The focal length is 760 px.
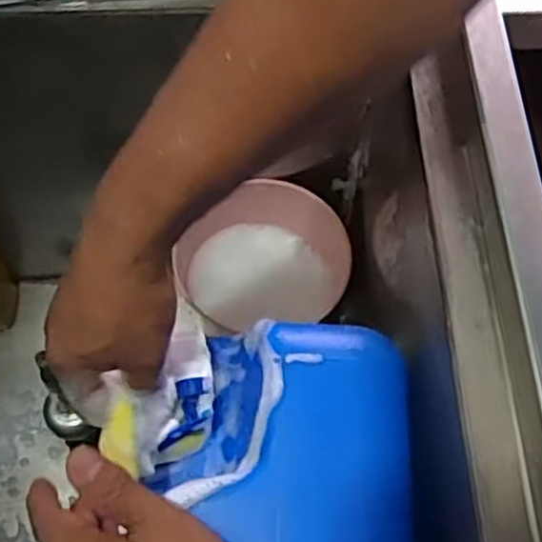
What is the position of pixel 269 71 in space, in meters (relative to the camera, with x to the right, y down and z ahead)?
(-0.001, -0.081, 0.318)

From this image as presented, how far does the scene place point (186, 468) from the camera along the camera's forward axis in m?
0.471

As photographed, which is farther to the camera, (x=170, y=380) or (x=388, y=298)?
(x=388, y=298)

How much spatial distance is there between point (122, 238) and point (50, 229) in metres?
0.500

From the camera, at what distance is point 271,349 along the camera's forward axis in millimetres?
455

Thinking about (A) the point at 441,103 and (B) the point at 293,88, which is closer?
(B) the point at 293,88

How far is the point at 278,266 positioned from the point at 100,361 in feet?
1.128

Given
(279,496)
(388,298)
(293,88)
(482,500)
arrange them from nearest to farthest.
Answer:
(293,88), (482,500), (279,496), (388,298)

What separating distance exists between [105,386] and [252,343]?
101mm

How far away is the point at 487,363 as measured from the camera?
1.302 feet

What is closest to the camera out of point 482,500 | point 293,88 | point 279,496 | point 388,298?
point 293,88

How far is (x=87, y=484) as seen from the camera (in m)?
0.346

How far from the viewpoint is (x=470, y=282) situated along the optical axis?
41.3 centimetres

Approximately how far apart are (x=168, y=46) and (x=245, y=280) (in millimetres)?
251

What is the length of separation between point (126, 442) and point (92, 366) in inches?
2.03

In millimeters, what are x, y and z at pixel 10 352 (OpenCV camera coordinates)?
(-280, 88, 798)

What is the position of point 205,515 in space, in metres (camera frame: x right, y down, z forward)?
(-0.036, 0.135, 0.408)

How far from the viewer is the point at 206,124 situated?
0.331 meters

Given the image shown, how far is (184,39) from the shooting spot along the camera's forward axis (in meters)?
0.525

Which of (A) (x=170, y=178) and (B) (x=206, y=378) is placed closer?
(A) (x=170, y=178)

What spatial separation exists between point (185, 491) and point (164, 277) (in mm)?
123

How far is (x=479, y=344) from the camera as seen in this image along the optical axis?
15.82 inches

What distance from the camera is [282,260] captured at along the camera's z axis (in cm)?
72.3
